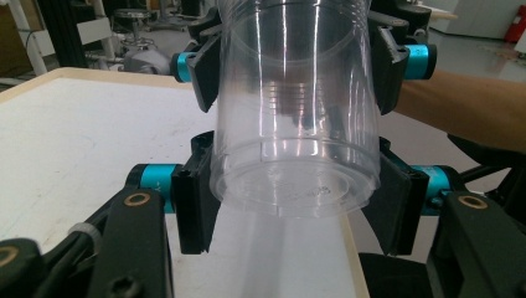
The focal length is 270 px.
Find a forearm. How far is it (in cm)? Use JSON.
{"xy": [474, 107], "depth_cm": 27.4}
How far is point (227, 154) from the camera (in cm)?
8.4
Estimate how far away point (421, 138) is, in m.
1.71
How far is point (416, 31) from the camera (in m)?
0.14
